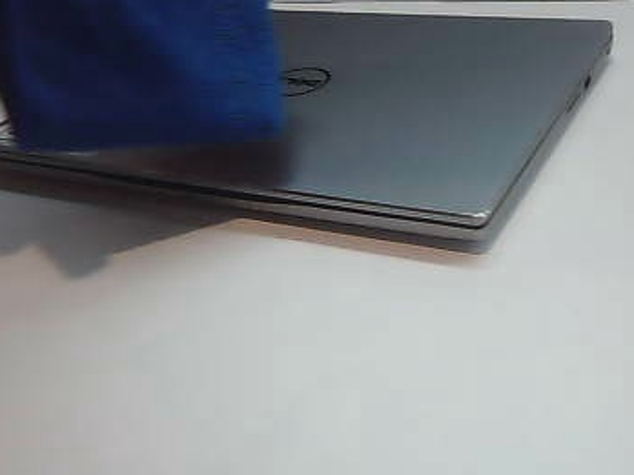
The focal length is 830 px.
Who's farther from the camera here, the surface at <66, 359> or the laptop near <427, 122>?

laptop near <427, 122>

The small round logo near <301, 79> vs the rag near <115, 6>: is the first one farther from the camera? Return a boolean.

true

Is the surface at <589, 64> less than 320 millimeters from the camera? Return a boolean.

false

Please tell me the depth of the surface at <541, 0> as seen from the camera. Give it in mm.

614

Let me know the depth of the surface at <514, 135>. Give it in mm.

401

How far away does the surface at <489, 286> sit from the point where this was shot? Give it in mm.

333

